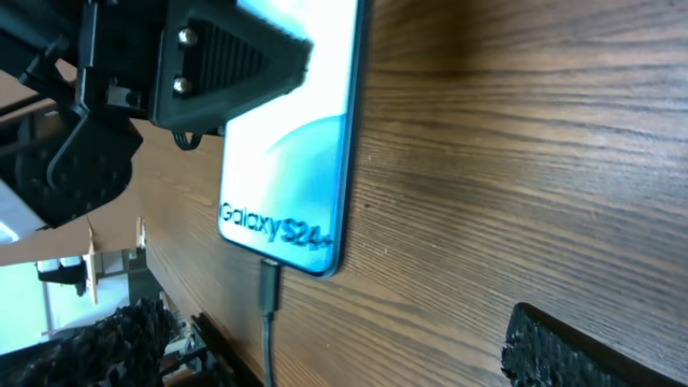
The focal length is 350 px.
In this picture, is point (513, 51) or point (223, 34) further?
point (513, 51)

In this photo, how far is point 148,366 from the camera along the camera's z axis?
8.5cm

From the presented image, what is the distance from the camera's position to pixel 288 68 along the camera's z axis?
4.99 inches

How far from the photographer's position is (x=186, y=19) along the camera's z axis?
14.0 cm

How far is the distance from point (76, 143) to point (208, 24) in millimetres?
131

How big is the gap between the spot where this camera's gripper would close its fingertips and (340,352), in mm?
241

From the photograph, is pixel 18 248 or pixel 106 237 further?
pixel 106 237

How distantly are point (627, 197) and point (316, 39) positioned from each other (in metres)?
0.145

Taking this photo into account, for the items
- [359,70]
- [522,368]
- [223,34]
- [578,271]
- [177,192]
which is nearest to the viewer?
[522,368]

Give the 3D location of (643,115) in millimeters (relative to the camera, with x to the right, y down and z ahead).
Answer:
(124, -31, 141)

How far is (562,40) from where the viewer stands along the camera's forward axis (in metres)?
0.160

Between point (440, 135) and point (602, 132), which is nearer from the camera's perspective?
point (602, 132)

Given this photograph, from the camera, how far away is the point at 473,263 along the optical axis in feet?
0.671

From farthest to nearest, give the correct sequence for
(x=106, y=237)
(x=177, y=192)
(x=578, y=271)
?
(x=106, y=237) → (x=177, y=192) → (x=578, y=271)

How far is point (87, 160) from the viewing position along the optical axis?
216mm

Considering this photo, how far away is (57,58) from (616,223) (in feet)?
0.962

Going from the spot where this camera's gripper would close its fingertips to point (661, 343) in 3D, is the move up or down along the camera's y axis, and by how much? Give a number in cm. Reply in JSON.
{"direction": "down", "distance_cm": 2.8}

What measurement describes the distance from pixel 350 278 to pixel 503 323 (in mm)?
126

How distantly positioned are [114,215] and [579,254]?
93.9 cm

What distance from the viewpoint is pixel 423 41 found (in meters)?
0.217

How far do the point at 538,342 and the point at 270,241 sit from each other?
0.096m

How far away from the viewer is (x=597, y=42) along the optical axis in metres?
0.151

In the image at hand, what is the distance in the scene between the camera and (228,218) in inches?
6.25

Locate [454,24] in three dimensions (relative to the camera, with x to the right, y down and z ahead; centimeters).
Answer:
(6.6, -9.7, 20.1)

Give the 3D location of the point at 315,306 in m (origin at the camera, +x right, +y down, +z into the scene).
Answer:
(-0.024, 0.110, 0.332)

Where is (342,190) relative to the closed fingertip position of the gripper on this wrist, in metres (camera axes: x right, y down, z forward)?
(0.001, -0.035, 0.022)

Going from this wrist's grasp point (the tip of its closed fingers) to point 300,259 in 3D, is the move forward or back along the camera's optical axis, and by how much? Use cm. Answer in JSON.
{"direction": "forward", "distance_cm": 3.3}
